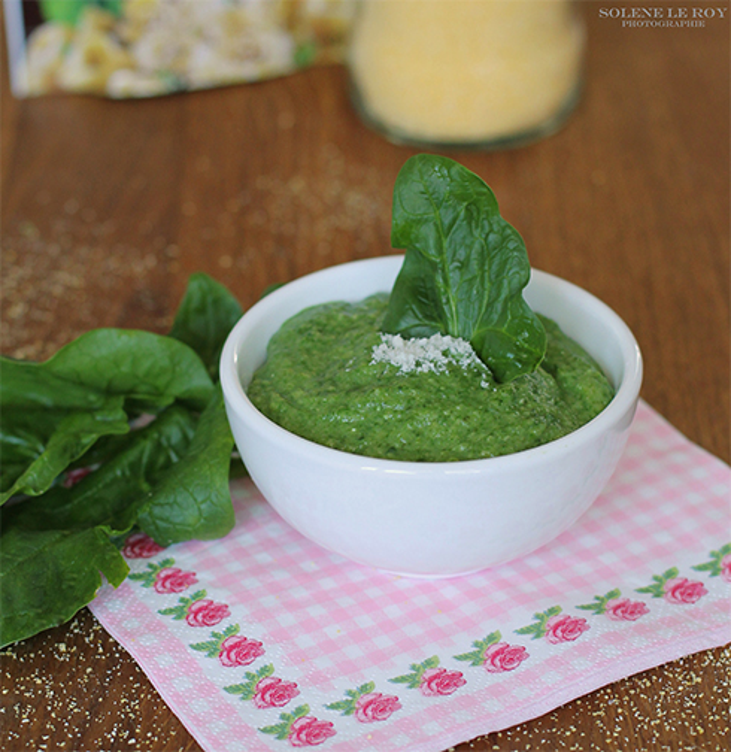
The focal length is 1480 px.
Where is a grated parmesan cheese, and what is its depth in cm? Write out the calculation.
Position in the image: (424, 352)
Opposite edges: (373, 351), (476, 355)
Size in the image = √((476 - 373)² + (355 - 351)²) = 103 px
Real size ≈ 2.9 cm
Depth = focal length · real size / size in the image = 1480 · 2.9 / 103 = 41.7 cm
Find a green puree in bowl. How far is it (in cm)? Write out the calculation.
Position in the image: (418, 390)
Opposite edges: (254, 375), (603, 408)
Size in the image = √((603 - 254)² + (408 - 375)²) = 351 px
Real size ≈ 9.8 cm
Depth = focal length · real size / size in the image = 1480 · 9.8 / 351 = 41.3 cm
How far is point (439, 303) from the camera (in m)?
0.433
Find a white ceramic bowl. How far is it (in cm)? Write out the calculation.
Position in the image: (430, 491)
Opposite edges: (236, 443), (621, 452)
Size in the image = √((621 - 236)² + (452 - 443)²) = 385 px
Real size ≈ 10.5 cm
Depth = focal length · real size / size in the image = 1480 · 10.5 / 385 = 40.4 cm
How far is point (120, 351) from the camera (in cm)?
47.0
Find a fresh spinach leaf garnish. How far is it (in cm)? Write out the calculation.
Position in the image: (460, 267)
Opposite edges: (412, 157), (510, 378)
Size in the image = √((510 - 412)² + (378 - 157)²) = 242 px
Real size ≈ 6.9 cm
Depth = focal length · real size / size in the image = 1480 · 6.9 / 242 = 42.2 cm
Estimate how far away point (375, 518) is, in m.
0.396
